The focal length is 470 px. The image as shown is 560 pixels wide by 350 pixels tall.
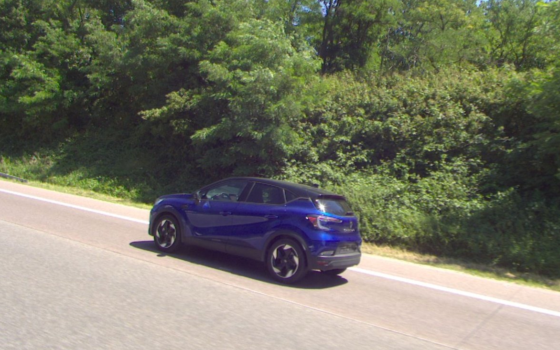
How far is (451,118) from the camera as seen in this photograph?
19.1 meters

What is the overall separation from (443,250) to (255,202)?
317 inches

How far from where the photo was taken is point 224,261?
28.6 ft

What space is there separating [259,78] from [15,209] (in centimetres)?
994

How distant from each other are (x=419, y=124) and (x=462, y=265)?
8269 millimetres

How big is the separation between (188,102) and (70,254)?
15762 millimetres

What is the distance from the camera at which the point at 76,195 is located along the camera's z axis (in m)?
20.5

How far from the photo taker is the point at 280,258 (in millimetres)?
7405

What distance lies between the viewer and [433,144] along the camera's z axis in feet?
59.5

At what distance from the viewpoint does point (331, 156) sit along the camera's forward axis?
2076 cm

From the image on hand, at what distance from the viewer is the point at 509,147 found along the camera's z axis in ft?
58.5

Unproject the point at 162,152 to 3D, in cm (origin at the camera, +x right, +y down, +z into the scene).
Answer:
(-634, -115, 2578)

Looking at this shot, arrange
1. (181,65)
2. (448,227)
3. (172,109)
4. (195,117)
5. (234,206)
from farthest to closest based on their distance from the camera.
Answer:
1. (181,65)
2. (195,117)
3. (172,109)
4. (448,227)
5. (234,206)

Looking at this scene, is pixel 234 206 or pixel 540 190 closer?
pixel 234 206

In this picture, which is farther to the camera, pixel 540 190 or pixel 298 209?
pixel 540 190

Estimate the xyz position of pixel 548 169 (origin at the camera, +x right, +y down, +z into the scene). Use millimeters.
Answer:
(9083, -183, 15601)

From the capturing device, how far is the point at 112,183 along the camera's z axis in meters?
22.8

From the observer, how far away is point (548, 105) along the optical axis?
1390cm

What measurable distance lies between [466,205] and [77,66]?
82.9 feet

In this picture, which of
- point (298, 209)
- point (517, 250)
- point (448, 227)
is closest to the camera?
point (298, 209)

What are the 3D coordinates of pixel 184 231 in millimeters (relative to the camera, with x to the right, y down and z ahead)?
(-1709, 985, 8527)

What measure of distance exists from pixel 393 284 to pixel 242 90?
43.5 feet
